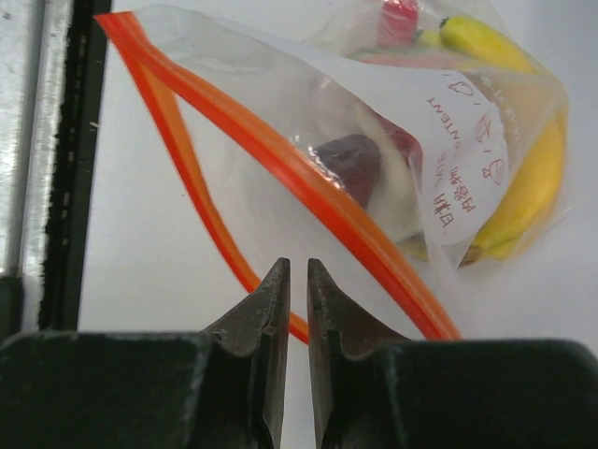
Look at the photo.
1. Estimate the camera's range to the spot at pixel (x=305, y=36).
about 0.262 m
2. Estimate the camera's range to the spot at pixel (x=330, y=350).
about 0.066 m
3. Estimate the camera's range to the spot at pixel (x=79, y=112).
about 0.227 m
